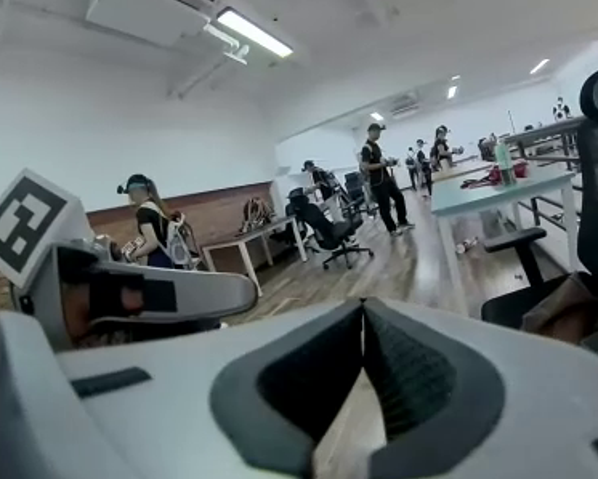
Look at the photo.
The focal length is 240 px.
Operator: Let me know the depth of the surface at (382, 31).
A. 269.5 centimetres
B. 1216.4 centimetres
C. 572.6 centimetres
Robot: A
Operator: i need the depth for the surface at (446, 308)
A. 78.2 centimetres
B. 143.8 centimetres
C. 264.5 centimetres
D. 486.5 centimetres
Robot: B
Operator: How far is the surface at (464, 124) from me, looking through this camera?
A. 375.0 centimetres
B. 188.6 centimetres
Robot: A
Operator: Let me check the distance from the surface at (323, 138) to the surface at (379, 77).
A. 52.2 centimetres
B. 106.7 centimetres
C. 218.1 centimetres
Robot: C
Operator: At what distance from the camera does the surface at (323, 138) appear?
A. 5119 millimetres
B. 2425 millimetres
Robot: A
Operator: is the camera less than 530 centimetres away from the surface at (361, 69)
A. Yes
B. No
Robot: A
